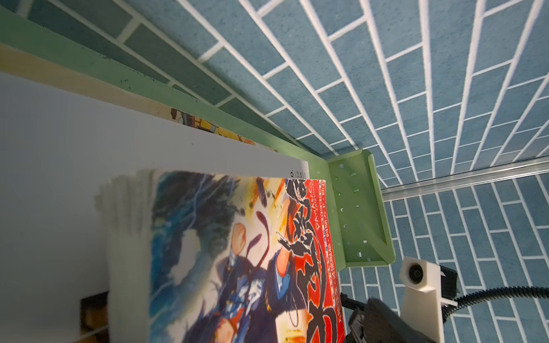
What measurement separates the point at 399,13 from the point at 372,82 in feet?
0.291

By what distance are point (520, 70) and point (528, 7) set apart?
0.344 ft

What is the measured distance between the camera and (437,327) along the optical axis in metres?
0.235

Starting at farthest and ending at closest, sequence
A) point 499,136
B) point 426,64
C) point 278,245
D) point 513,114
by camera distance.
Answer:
point 499,136, point 513,114, point 426,64, point 278,245

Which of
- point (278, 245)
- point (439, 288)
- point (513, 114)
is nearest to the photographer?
point (278, 245)

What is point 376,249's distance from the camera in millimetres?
403

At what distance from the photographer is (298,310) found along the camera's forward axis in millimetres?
147

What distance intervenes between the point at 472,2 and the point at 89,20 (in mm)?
338

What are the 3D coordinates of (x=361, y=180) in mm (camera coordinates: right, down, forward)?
(157, 18, 427)

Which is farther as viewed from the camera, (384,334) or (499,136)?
(499,136)

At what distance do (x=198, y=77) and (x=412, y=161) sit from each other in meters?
0.522

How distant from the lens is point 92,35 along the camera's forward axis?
210 mm

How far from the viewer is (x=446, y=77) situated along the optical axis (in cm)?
30.4

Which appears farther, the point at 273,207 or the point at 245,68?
the point at 245,68

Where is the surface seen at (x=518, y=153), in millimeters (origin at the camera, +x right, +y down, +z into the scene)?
(558, -38, 561)

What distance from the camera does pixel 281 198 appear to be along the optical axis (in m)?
0.156

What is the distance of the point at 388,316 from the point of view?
80 mm

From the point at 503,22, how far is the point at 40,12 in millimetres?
420

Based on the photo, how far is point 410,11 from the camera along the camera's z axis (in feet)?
0.721

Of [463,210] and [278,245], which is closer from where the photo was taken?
[278,245]

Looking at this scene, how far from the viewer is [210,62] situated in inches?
9.91

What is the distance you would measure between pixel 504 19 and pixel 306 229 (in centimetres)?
26.8

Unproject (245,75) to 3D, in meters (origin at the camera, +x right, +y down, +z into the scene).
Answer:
(-0.035, -0.106, 0.273)
